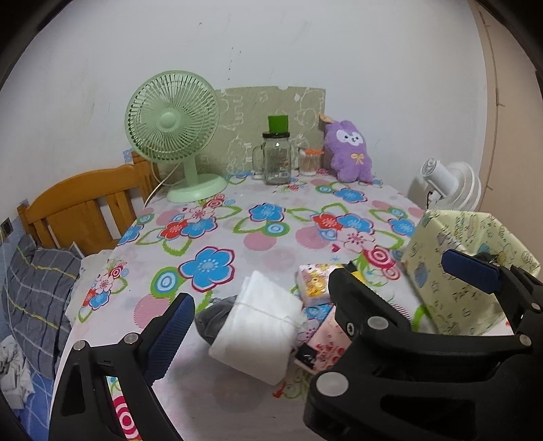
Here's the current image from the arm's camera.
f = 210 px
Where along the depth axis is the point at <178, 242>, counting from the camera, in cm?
34.4
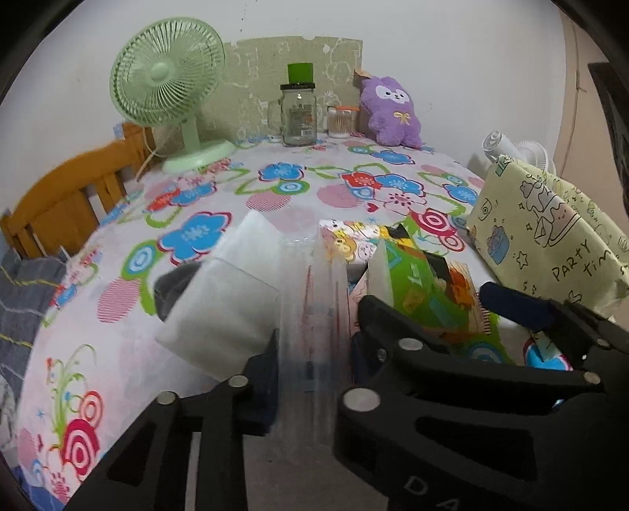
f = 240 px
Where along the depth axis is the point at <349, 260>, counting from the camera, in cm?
15.7
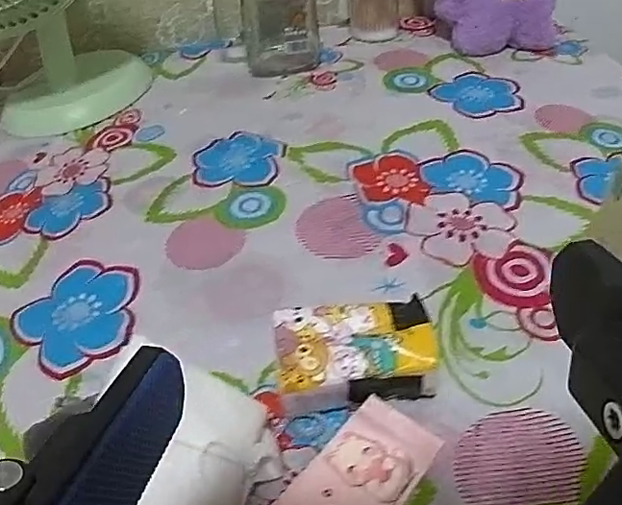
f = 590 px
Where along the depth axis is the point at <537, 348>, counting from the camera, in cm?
27.9
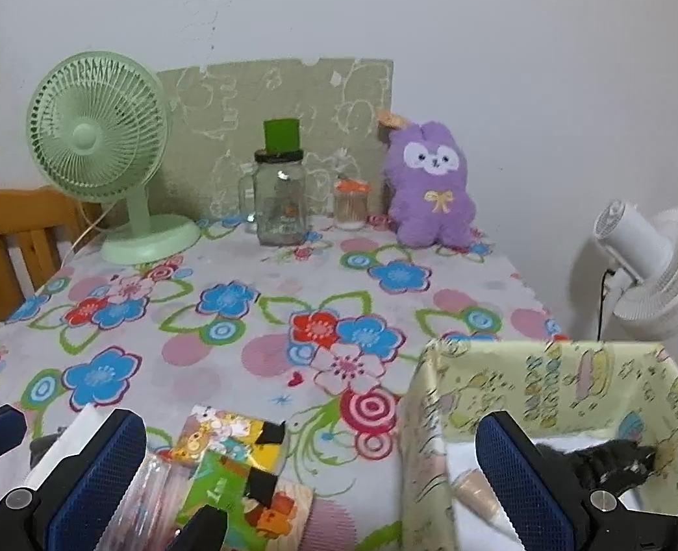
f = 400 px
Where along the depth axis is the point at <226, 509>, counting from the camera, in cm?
18.9
